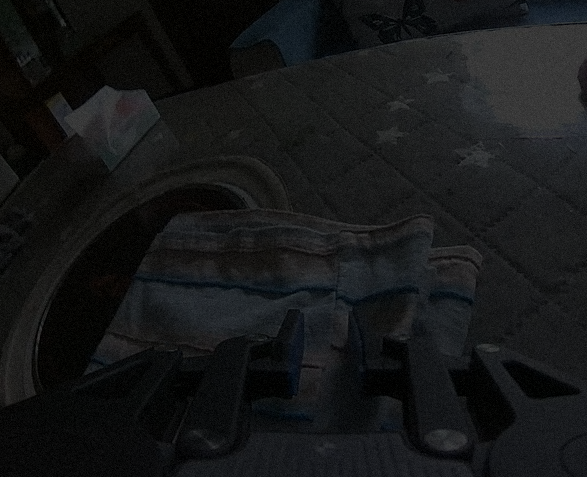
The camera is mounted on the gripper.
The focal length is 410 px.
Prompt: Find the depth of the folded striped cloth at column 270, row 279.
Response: 209 millimeters

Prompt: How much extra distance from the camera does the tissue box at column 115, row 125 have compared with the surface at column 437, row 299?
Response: 329 millimeters

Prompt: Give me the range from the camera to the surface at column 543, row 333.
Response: 154 millimeters

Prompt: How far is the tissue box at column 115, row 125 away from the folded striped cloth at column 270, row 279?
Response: 413 millimeters

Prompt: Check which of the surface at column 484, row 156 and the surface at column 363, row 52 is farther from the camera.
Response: the surface at column 363, row 52

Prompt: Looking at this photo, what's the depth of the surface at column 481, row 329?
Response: 171 millimeters

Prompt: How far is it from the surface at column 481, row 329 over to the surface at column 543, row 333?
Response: 29 millimeters

